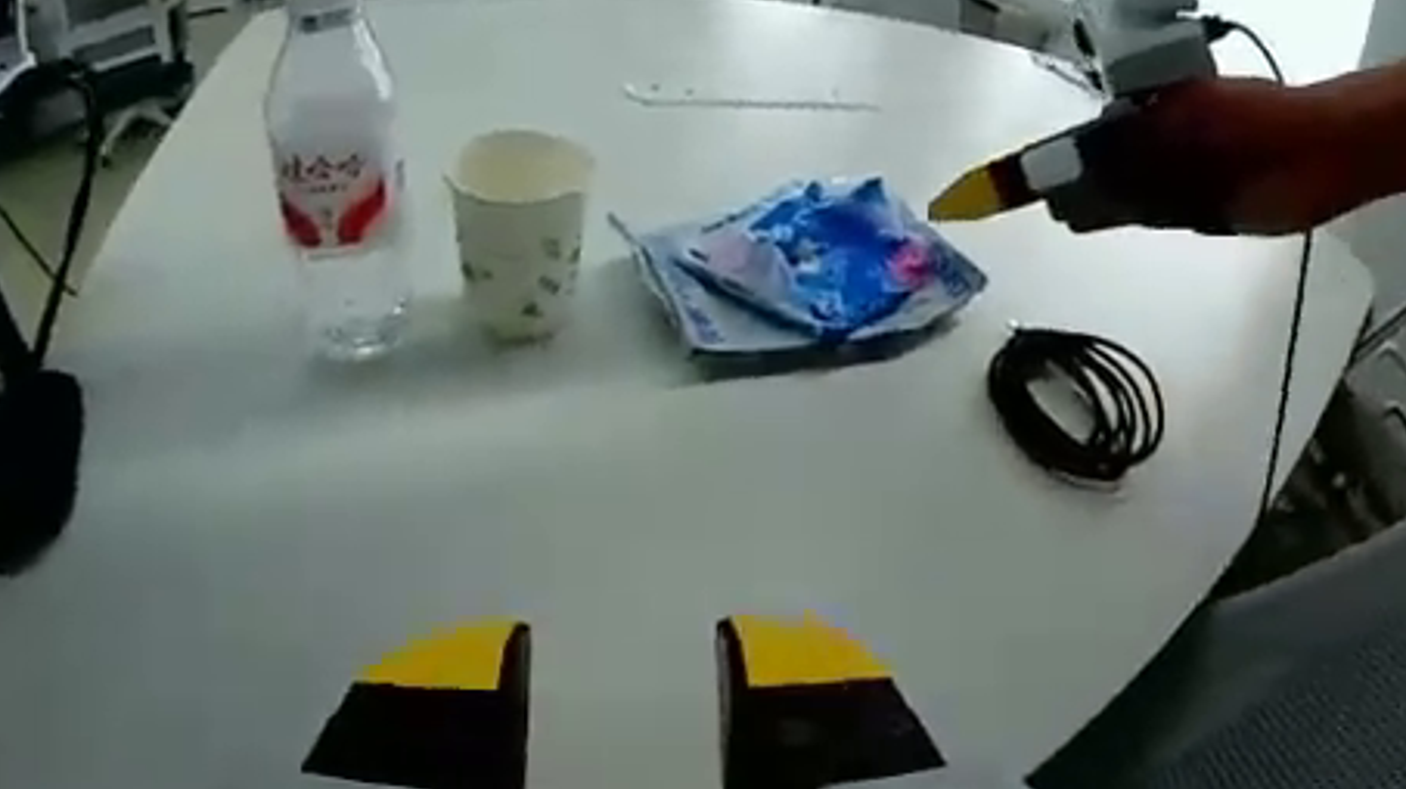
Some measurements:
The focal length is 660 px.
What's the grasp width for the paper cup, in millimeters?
53
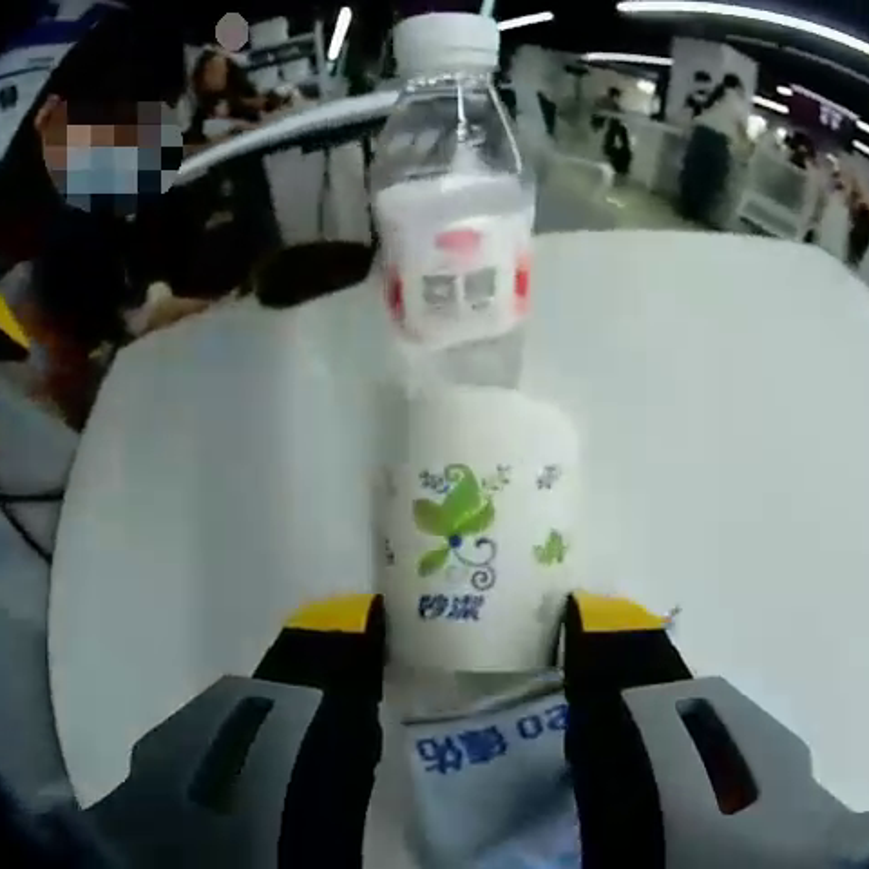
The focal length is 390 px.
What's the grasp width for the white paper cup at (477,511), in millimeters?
54
